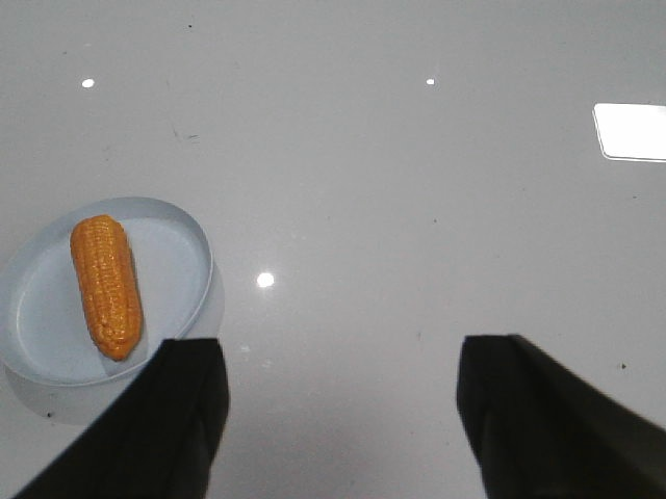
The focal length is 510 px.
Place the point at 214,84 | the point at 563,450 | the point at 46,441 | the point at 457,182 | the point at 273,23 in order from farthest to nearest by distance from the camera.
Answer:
the point at 273,23 → the point at 214,84 → the point at 457,182 → the point at 46,441 → the point at 563,450

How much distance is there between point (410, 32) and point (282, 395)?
1.554 ft

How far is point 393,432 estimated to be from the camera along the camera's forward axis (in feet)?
1.20

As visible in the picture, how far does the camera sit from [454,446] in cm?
35.8

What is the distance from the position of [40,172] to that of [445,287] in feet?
1.40

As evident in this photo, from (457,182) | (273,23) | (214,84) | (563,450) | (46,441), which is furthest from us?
(273,23)

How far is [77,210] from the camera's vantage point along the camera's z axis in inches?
19.14

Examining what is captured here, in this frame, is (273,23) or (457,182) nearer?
(457,182)

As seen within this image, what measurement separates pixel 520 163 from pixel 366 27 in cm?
28.1

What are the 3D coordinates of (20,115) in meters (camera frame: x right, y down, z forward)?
(-0.353, -0.139, 0.591)

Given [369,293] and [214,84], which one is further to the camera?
[214,84]

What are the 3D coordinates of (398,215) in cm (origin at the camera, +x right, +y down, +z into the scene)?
(6.4, -2.0, 47.7)

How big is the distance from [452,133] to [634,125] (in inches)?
7.22

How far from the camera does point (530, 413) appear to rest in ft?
0.28

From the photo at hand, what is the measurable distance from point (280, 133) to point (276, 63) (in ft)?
0.40

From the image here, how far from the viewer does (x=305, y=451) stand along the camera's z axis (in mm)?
362

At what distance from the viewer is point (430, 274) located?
1.437 ft

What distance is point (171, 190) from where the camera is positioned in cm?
51.3

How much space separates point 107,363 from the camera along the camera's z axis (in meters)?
0.41

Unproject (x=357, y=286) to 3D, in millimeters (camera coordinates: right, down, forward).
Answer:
(24, 42, 436)

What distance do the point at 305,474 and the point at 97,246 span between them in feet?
0.81

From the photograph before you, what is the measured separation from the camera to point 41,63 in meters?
0.65

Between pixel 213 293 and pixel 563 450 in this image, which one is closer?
pixel 563 450
